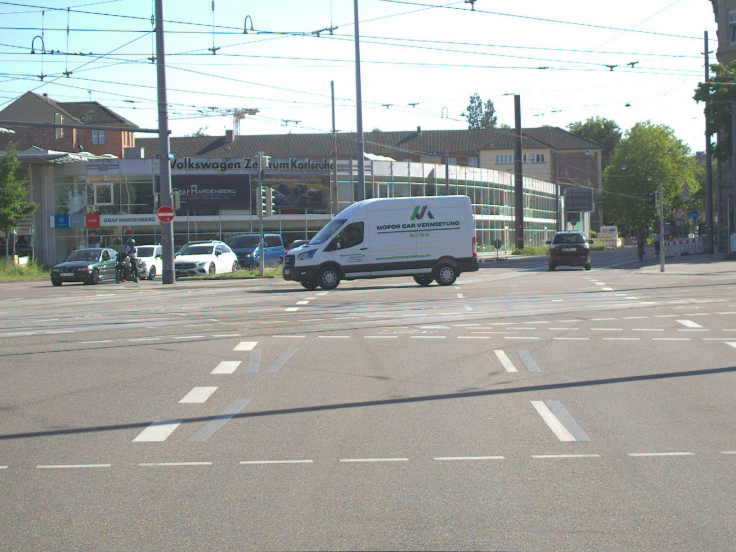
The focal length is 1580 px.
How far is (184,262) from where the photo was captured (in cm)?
5517

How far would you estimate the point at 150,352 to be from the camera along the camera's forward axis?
2073 centimetres

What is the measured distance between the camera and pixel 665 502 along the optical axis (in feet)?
30.9

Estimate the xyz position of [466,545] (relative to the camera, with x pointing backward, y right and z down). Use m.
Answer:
(-8.08, 0.50, 1.37)

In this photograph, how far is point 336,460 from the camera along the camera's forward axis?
37.2 feet

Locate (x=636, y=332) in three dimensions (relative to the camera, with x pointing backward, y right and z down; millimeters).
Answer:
(-24377, 4154, 869)

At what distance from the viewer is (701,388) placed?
16.6 m

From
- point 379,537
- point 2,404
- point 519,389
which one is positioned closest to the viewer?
point 379,537

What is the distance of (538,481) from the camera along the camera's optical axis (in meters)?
10.3

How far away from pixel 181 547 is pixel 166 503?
1.40m

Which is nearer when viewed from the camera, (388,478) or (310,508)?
(310,508)

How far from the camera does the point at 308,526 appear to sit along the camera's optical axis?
28.2ft

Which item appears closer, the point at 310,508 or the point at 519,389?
the point at 310,508

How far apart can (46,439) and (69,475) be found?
1985 mm

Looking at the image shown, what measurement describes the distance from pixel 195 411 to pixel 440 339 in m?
8.77

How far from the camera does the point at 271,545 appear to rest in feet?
26.2

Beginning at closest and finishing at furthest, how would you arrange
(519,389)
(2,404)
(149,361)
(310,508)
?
(310,508)
(2,404)
(519,389)
(149,361)

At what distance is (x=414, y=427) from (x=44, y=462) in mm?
3332

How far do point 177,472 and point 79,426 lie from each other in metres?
2.99

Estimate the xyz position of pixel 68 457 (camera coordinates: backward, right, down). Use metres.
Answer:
(-11.68, -2.21, 1.33)

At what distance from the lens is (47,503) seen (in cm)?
944

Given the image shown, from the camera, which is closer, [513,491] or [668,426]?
[513,491]

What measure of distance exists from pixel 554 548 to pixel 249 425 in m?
5.74
